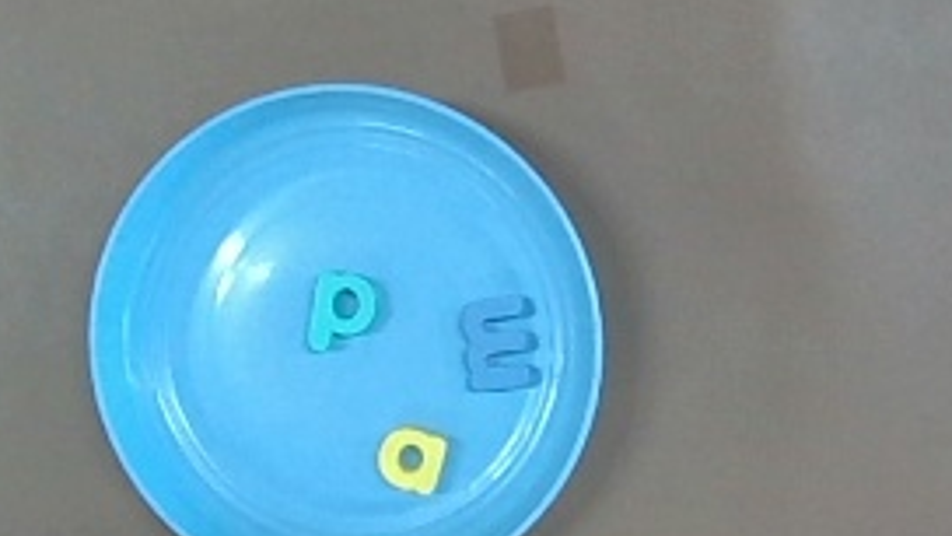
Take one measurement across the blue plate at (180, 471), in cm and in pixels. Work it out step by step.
Real size ≈ 20.0 cm
Edge pixels: (89, 343), (607, 343)
Size in the image = 607 - 89 = 518 px
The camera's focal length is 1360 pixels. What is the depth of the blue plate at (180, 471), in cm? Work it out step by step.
Depth = focal length · real size / size in the image = 1360 · 20.0 / 518 = 52.5 cm
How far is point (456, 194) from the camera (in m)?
0.531
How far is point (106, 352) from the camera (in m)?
0.524
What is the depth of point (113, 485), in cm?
55.5
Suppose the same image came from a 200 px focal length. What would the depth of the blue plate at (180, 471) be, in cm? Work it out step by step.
Depth = focal length · real size / size in the image = 200 · 20.0 / 518 = 7.7 cm
